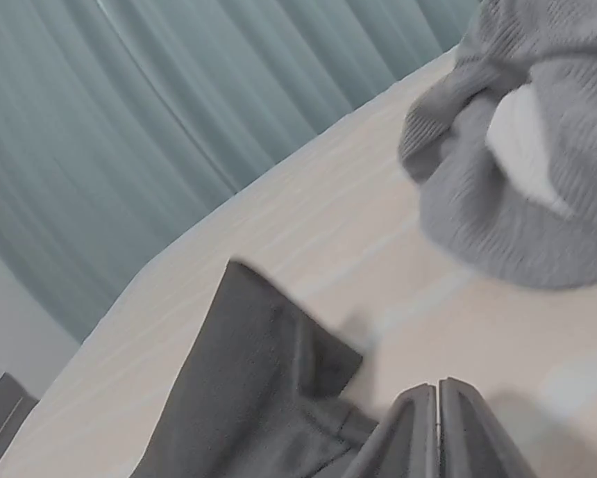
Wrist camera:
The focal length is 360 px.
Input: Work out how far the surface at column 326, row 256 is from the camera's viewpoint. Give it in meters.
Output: 0.269 meters.
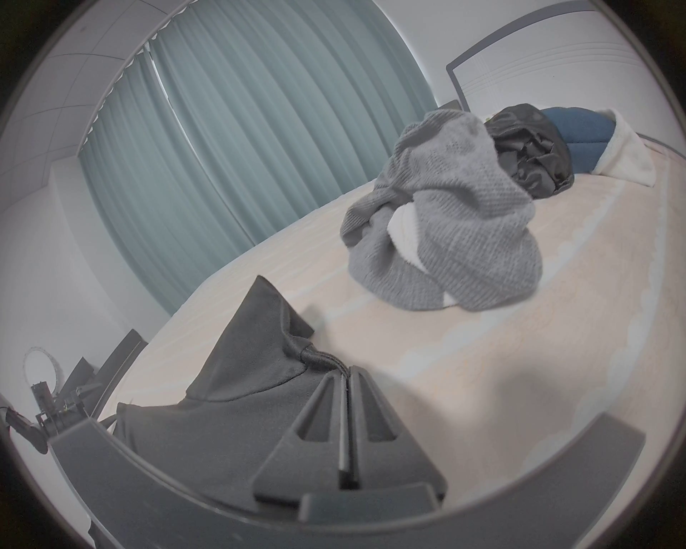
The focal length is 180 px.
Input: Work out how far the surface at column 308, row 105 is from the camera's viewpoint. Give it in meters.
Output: 0.926 meters.
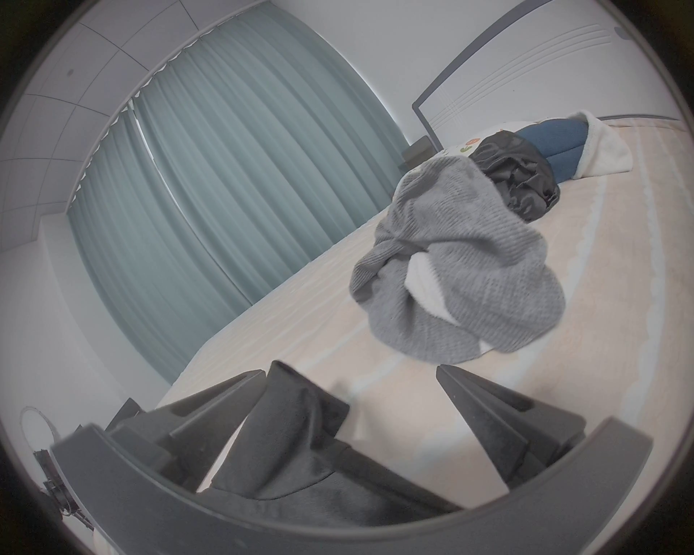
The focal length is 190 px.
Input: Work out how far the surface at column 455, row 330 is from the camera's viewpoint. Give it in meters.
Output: 0.116 meters.
